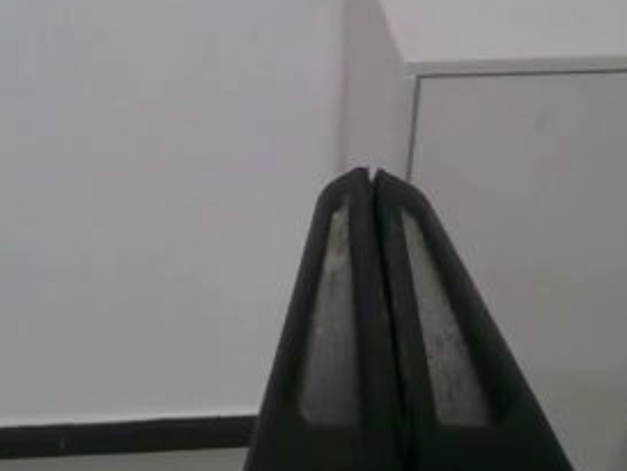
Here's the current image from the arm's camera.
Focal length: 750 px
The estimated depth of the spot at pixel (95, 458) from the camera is 107.5 cm.
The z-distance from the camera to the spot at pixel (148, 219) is 83.6 cm.
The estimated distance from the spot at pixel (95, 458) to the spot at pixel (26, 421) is 11.2 cm.
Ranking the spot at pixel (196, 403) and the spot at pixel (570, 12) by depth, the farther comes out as the spot at pixel (196, 403).
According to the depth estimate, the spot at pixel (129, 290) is 90.0 cm from the camera.
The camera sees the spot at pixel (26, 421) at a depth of 103.3 cm.
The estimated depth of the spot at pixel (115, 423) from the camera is 103.7 cm.
